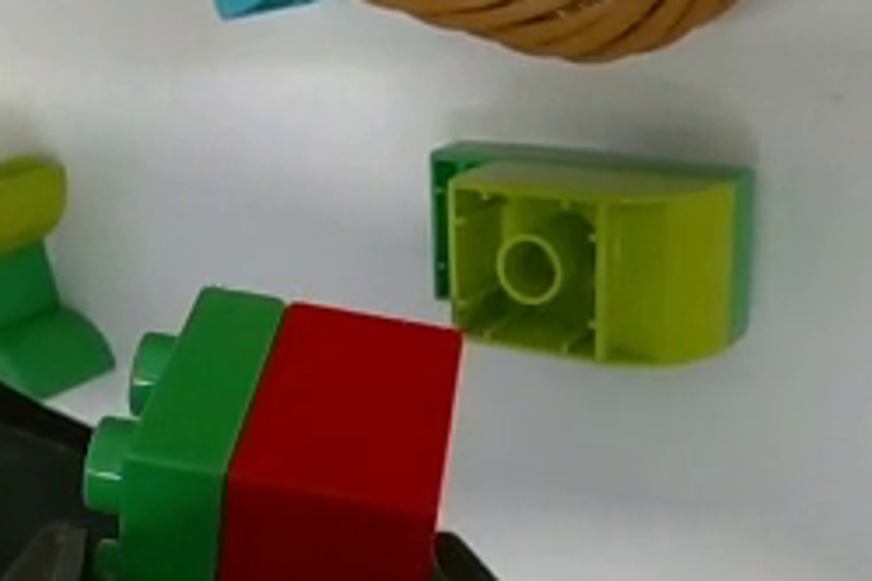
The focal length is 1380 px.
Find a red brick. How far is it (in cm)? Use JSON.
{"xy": [334, 505], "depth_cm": 12.2}
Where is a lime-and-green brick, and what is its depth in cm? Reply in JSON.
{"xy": [590, 246], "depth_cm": 24.9}
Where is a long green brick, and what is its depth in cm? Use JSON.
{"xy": [176, 579], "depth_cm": 12.9}
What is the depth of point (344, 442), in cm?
12.8
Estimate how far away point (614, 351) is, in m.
0.244
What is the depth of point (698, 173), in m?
0.246
